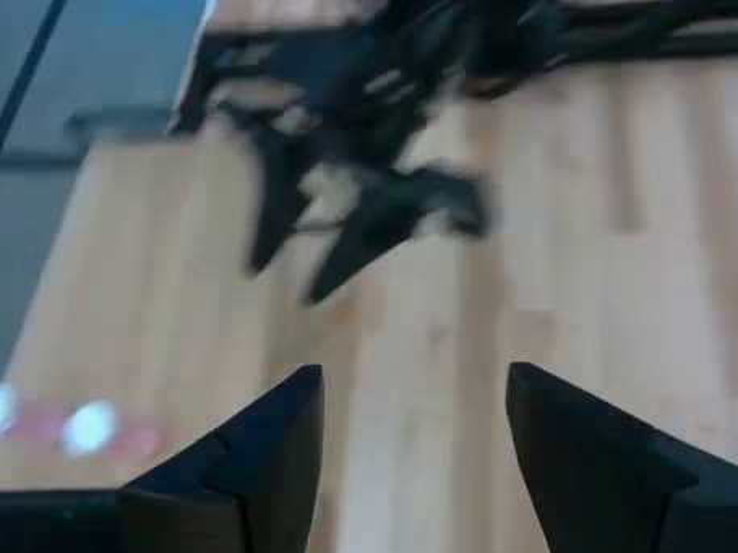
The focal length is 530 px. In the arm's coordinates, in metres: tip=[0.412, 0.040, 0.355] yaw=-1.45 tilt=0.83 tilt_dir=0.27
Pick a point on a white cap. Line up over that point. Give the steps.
White cap: pixel (90, 428)
Where the gripper would land: (452, 517)
Offset right in the image ≈ -0.189 m
Offset up in the image ≈ 0.031 m
Image right, in the arm's axes = (cos(yaw), sin(yaw)) = (cos(-1.45), sin(-1.45)) = (0.121, -0.993)
Image up, in the arm's axes = (-sin(yaw), cos(yaw)) = (0.993, 0.121)
Move = offset right * image right + offset up * image up = -0.189 * (0.121, -0.993) + 0.031 * (0.993, 0.121) = (0.008, 0.191) m
New position = tip + move = (0.412, 0.040) + (0.008, 0.191) = (0.420, 0.231) m
Distance to move = sqrt(0.008^2 + 0.191^2) = 0.191 m
Already lined up (within 0.02 m)? 0.191 >= 0.02, so no
